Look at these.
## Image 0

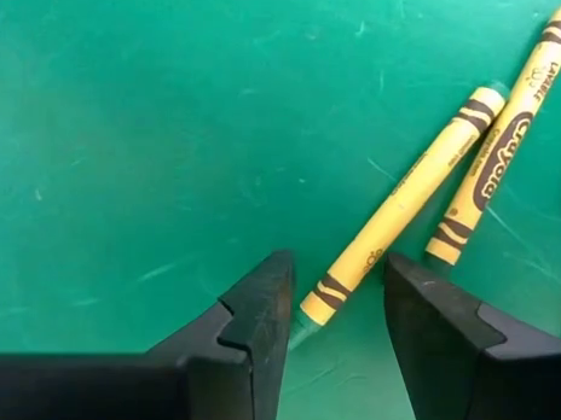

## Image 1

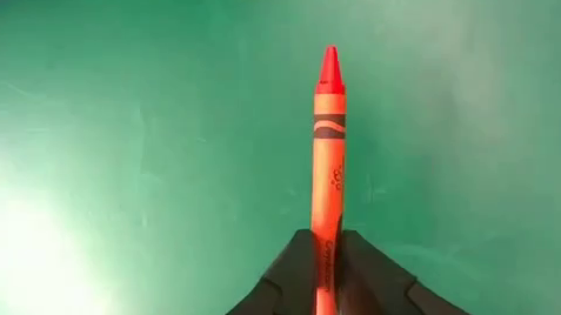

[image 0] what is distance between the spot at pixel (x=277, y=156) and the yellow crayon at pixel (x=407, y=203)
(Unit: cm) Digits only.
3.8
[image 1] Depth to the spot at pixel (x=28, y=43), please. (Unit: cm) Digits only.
15.9
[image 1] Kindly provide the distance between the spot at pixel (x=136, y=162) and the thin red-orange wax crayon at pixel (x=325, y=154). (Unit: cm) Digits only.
9.0
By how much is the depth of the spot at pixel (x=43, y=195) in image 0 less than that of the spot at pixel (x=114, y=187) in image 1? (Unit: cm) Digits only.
4.6
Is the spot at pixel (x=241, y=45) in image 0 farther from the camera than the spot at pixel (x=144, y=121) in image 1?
nope
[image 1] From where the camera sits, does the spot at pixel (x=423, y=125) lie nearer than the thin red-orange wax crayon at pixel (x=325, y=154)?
nope
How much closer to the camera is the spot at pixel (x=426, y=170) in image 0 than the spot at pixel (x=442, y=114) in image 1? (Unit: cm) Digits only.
2.6
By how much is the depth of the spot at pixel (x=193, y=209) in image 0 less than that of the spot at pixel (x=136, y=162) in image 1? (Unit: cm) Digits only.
4.4
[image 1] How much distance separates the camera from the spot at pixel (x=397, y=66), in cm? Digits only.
13.0
